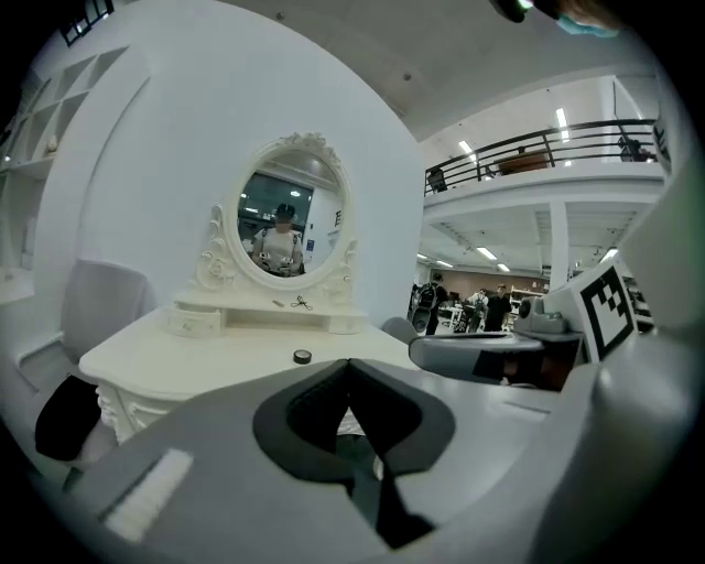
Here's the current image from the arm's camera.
Input: Could you check if pixel (216,270) is closer to the camera than 10 inches? (Y/N)
Output: N
Input: Let me know whether pixel (413,167) is farther from the camera than 100 inches. (Y/N)
Output: N
Input: Tell me the distance from the viewpoint to pixel (308,248). Round it. Tell me briefly.
Output: Roughly 28 inches.
Input: Pixel (382,300) or pixel (312,242), farther from camera? Answer in a sentence.
Output: I'd go with pixel (382,300).
Input: dist pixel (216,270) to pixel (413,167)? Round it. Tell me briefly.
Output: 51 inches
